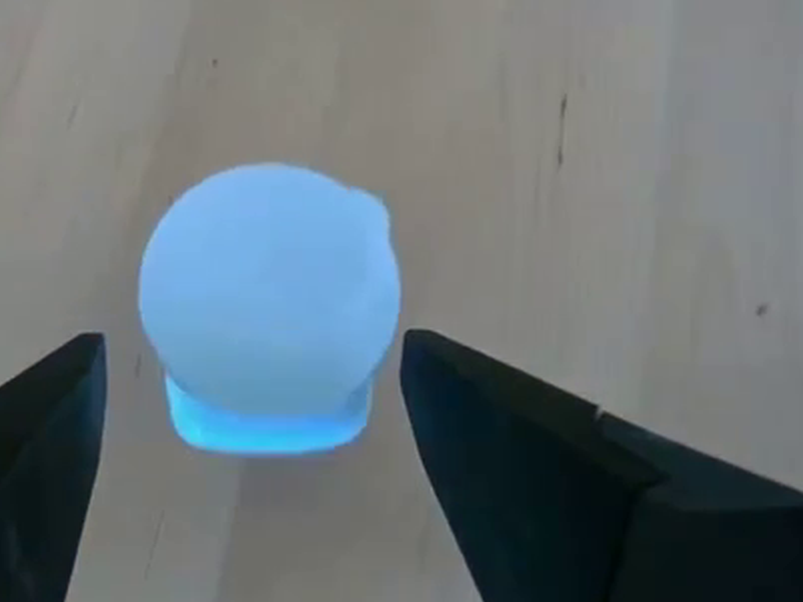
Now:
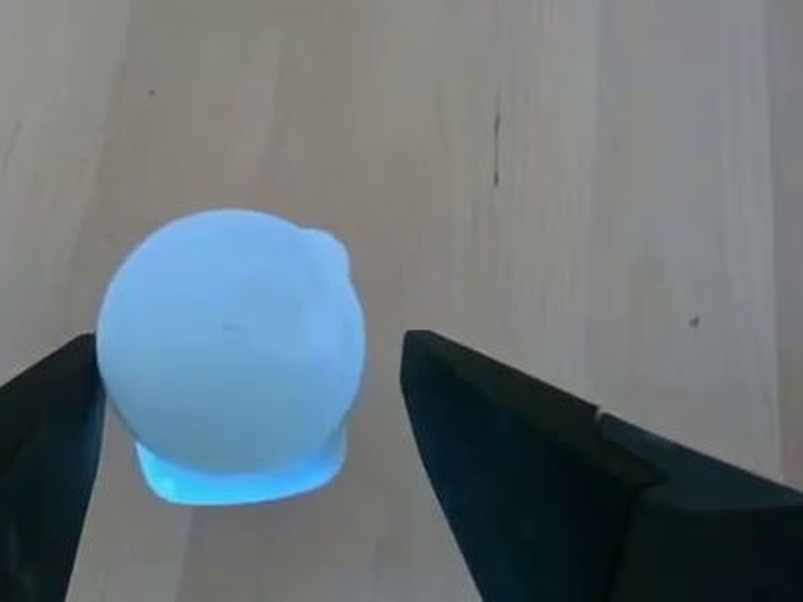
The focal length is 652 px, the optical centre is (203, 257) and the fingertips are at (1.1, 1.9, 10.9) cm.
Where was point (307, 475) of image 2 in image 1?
[332, 429]
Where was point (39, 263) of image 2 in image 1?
[96, 225]
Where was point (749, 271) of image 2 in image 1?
out of view
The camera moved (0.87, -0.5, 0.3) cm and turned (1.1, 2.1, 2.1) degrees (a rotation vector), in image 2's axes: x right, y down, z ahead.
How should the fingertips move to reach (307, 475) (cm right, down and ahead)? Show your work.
Match in image 1: (332, 429)
Lens distortion: small
With the camera's turn undone = (332, 429) rotated by (-1.1, -2.1, -2.1) degrees = (314, 437)
Parallax in y = 437 − 475 = -38 px
Pixels from centre = 437 − 257 = 180 px
Depth = (focal length × move down − pixels from centre × move ahead) ÷ parallax = (652 × (-0.5) − 180 × 0.3) ÷ (-38) = (-326 − 54) ÷ (-38) = -380 ÷ (-38) = 10.0 cm
Right of the camera = (x − centre x) × depth ÷ focal length = (307 − 203) × 10.0 ÷ 652 = 1.6 cm
Down from the camera = (y − centre y) × depth ÷ focal length = (475 − 257) × 10.0 ÷ 652 = 3.3 cm
From the fingertips = (right, down, depth) − fingertips = (1.6, 3.3, 10.0) − (1.1, 1.9, 10.9) = (0.5, 1.4, -0.9) cm
Between the fingers? maybe
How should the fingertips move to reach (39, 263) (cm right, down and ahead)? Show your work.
Match in image 1: (96, 225)
Lens distortion: small
With the camera's turn undone = (96, 225) rotated by (-1.1, -2.1, -2.1) degrees = (71, 242)
Parallax in x = 71 − 39 = 32 px
Pixels from centre = 71 − 203 = -132 px
Depth = (focal length × move right − pixels from centre × move ahead) ÷ parallax = (652 × 0.87 − (-132) × 0.3) ÷ 32 = (567.24 − (-39.6)) ÷ 32 = 606.84 ÷ 32 = 19.0 cm
Right of the camera = (x − centre x) × depth ÷ focal length = (39 − 203) × 19.0 ÷ 652 = -4.8 cm
Down from the camera = (y − centre y) × depth ÷ focal length = (263 − 257) × 19.0 ÷ 652 = 0.2 cm
From the fingertips = (right, down, depth) − fingertips = (-4.8, 0.2, 19.0) − (1.1, 1.9, 10.9) = (-5.9, -1.7, 8.1) cm
Between the fingers? no
